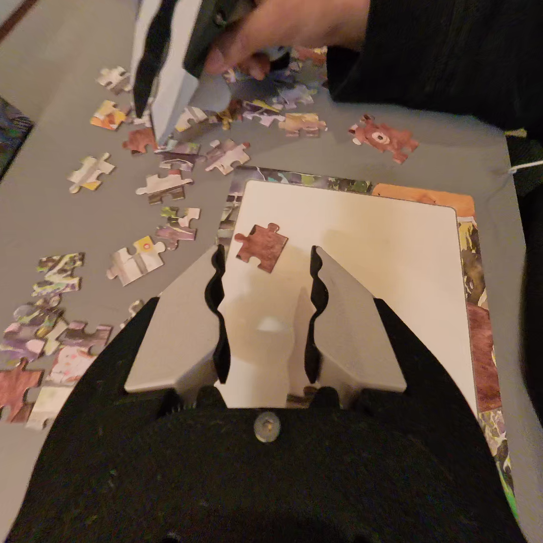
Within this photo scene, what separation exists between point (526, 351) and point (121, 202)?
33.8 centimetres

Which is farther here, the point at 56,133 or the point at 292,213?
the point at 56,133

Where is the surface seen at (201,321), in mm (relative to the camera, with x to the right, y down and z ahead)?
(-25, 18, 82)

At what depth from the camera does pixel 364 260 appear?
18.5 centimetres

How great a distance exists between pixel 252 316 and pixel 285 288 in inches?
1.29

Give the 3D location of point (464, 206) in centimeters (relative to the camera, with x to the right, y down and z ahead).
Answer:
(17.0, -5.7, 20.0)

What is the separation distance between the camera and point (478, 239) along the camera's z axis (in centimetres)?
19.0

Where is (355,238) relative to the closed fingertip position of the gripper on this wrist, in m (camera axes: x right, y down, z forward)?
(0.070, -0.013, 0.038)

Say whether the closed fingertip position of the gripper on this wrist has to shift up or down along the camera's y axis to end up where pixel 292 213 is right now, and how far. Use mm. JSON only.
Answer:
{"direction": "up", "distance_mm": 37}

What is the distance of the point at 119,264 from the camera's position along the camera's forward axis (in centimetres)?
18.3

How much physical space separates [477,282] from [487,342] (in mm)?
46

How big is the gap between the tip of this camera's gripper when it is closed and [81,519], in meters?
0.13

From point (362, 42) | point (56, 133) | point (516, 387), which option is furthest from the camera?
point (56, 133)

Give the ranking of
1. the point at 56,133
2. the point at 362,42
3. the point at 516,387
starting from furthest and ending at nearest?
the point at 56,133 > the point at 362,42 > the point at 516,387

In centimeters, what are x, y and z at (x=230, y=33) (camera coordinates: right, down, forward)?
(-3.1, -17.7, 16.9)

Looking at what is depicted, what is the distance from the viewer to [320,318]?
0.08 m

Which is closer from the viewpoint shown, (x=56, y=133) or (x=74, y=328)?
(x=74, y=328)

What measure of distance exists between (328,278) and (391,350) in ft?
0.13

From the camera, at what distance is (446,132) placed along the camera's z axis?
22.9 centimetres

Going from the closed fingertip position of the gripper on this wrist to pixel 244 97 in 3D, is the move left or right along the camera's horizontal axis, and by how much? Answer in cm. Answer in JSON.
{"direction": "left", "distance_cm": 2.9}

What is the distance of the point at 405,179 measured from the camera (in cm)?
21.0

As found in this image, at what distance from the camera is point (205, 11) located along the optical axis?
0.465 ft

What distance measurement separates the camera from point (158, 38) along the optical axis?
0.18 m

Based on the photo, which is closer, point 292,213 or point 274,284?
point 274,284

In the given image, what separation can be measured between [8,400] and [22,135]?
0.783 ft

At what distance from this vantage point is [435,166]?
0.21m

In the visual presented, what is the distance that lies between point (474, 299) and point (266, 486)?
0.671ft
